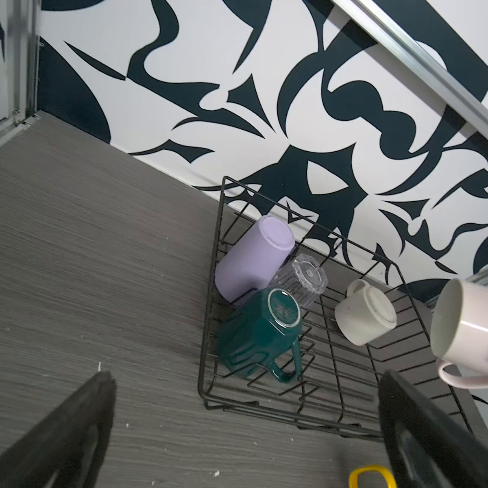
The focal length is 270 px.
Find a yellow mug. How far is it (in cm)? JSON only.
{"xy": [381, 470], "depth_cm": 33.6}
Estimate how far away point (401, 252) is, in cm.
77.2
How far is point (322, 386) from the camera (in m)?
0.434
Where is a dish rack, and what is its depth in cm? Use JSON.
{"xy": [330, 400], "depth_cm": 44.9}
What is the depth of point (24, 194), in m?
0.391
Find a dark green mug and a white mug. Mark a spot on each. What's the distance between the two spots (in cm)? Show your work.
Dark green mug: at (259, 332), depth ≈ 31.3 cm
White mug: at (365, 314), depth ≈ 49.3 cm
Gap in the image plane ≈ 20.3 cm
Depth gap = 49.3 - 31.3 = 18.0 cm
Distance = √(gap in the image plane² + depth gap²) = √(20.3² + 18.0²) = 27.1 cm
